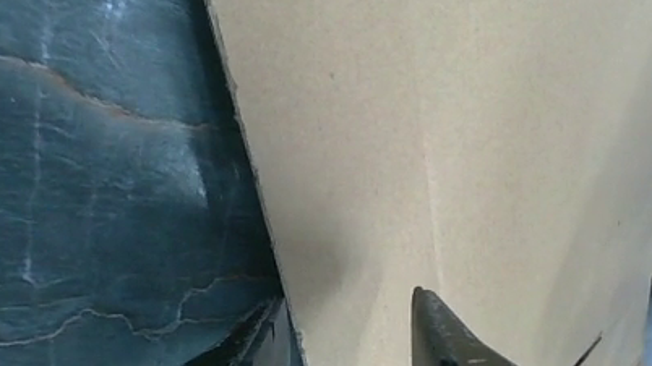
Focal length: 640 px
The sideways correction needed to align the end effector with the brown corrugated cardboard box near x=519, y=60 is 5.3 centimeters right.
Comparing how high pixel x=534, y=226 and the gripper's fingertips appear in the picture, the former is higher.
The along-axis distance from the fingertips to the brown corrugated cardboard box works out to 8.2 centimeters.
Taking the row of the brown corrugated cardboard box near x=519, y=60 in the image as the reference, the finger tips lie below it.
